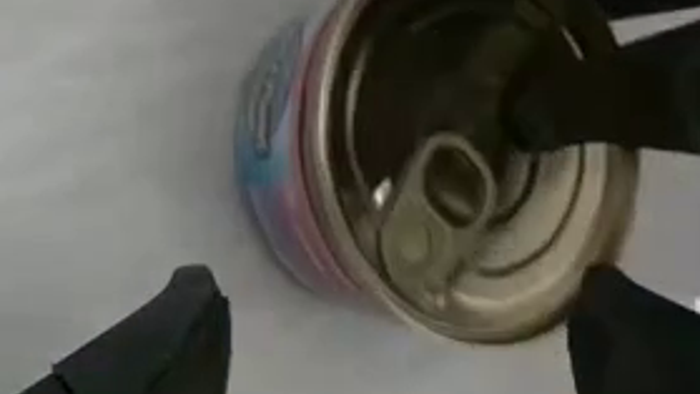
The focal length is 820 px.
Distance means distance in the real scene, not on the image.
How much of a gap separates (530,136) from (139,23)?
0.089 m

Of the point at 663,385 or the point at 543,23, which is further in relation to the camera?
the point at 543,23

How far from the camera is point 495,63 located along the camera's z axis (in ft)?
0.564

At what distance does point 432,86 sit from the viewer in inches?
6.50

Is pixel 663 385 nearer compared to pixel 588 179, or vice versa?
pixel 663 385

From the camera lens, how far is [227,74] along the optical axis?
18.9 centimetres

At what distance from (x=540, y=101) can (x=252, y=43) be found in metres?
0.069

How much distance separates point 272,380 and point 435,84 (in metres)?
0.080

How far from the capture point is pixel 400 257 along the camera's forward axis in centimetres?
15.9

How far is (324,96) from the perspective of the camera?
0.490 ft

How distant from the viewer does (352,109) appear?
15.3 centimetres

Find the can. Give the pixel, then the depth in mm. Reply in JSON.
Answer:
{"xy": [452, 136], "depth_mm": 168}

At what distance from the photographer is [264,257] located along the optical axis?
0.192m

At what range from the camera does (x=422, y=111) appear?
0.536ft

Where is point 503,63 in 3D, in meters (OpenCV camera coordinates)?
(0.032, -0.028, 0.173)

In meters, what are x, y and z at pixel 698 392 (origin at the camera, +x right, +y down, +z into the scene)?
(0.032, 0.018, 0.076)

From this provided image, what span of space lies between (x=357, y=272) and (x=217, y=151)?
51 millimetres

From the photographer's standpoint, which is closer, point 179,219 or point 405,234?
point 405,234
